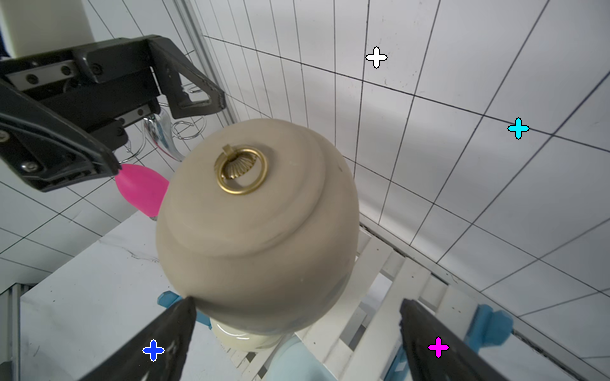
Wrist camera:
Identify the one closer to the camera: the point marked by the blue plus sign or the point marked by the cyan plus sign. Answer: The point marked by the blue plus sign
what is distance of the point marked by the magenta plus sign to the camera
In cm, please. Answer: Approximately 7.4 cm
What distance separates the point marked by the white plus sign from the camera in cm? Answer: Approximately 28.4 cm
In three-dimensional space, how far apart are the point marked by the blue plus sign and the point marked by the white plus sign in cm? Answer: Approximately 34.0 cm
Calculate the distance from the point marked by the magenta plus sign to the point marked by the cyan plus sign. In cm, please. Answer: Approximately 25.7 cm
